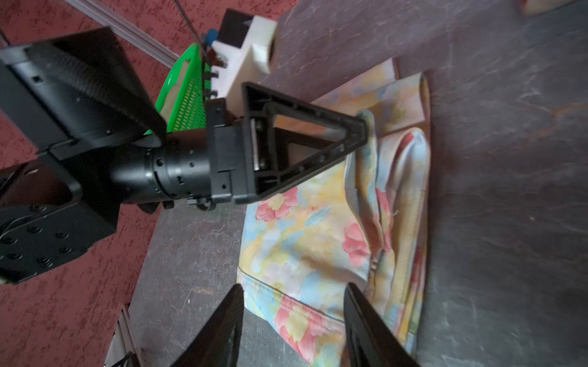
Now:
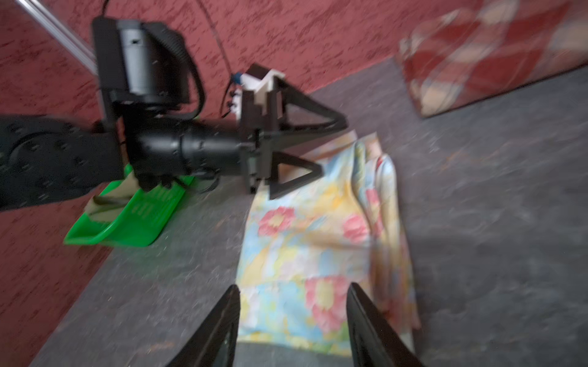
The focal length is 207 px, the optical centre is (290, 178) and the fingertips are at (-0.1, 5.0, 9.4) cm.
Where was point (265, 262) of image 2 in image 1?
[256, 254]
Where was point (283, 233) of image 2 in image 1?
[280, 222]
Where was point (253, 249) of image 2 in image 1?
[249, 234]
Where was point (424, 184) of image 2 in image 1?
[491, 163]
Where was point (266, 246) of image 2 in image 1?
[260, 234]
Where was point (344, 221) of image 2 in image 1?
[348, 224]
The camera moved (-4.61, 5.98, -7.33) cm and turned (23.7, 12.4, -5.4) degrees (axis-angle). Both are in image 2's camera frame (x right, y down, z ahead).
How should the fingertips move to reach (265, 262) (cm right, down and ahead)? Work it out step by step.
Same point in image 1: (256, 254)
Lens distortion: small
With the camera's turn undone = (256, 254) rotated by (-23.7, -12.4, 5.4) degrees = (172, 382)
Shift in y = 382 - 262 = 120 px
Pixels from centre = 382 - 178 = 204 px
Depth = (focal length * move down - pixels from centre * move ahead) / shift = (207 * 5.98 - 204 * (-7.33)) / 120 = (1237.86 - (-1495.32)) / 120 = 2733.18 / 120 = 22.8 cm
Right of the camera ≈ -2.7 cm
Down from the camera ≈ 8.7 cm
From the fingertips = (right, down, depth) - fingertips = (-2.7, 8.7, 22.8) - (-0.1, 5.0, 9.4) = (-2.6, 3.7, 13.4) cm
Between the fingers? no
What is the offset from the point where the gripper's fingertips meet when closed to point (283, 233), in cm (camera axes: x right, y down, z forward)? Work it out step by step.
Same point in image 1: (280, 222)
Lens distortion: small
With the camera's turn undone = (280, 222) rotated by (-23.7, -12.4, 5.4) degrees = (216, 327)
Shift in y = 327 - 233 = 94 px
Pixels from centre = 327 - 178 = 149 px
Depth = (focal length * move down - pixels from centre * move ahead) / shift = (207 * 5.98 - 149 * (-7.33)) / 94 = (1237.86 - (-1092.17)) / 94 = 2330.03 / 94 = 24.8 cm
Right of the camera ≈ -0.8 cm
Down from the camera ≈ 6.1 cm
From the fingertips = (right, down, depth) - fingertips = (-0.8, 6.1, 24.8) - (-0.1, 5.0, 9.4) = (-0.7, 1.1, 15.4) cm
Between the fingers? no
